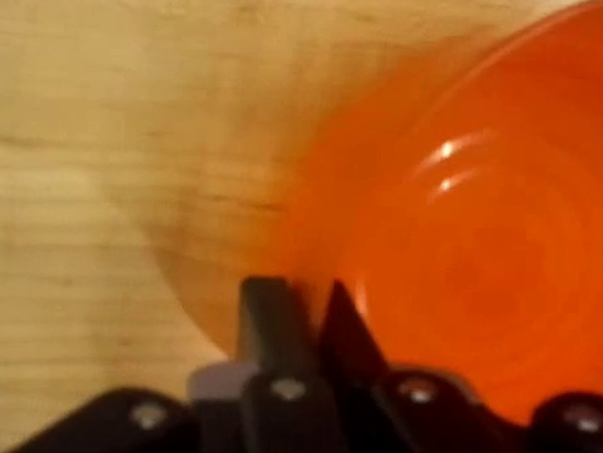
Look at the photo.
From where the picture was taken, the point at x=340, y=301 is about 16 cm away.
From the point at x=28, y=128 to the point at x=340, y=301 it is 7 cm.
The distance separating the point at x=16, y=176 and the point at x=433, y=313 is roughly 9 cm.
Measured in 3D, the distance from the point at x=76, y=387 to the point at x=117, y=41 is 7 cm.
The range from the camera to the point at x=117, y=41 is 18 cm.
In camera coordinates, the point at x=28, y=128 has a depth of 18 cm.
